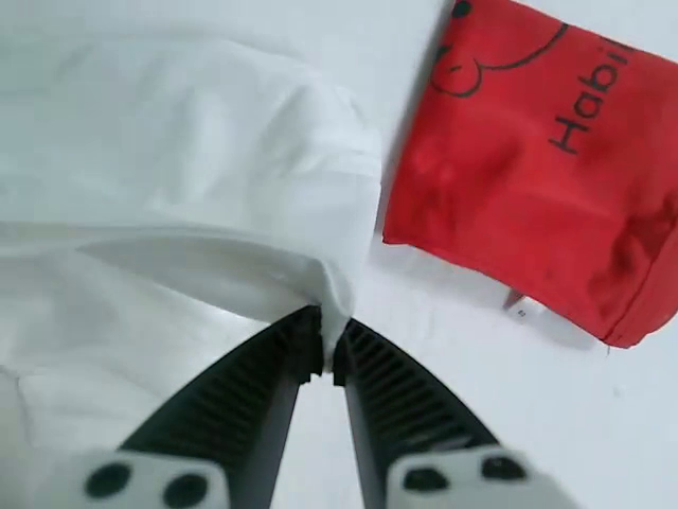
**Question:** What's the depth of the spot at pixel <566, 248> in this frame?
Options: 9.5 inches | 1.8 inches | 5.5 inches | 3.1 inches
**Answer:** 9.5 inches

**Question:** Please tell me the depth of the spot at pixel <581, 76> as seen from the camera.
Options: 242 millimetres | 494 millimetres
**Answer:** 242 millimetres

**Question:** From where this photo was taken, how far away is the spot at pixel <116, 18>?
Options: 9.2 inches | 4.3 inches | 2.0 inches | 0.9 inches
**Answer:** 9.2 inches

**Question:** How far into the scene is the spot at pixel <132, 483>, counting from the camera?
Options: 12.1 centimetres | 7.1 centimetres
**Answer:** 7.1 centimetres

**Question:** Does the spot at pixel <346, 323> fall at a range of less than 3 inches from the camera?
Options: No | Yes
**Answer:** No

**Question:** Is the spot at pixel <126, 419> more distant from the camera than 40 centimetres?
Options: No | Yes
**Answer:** No

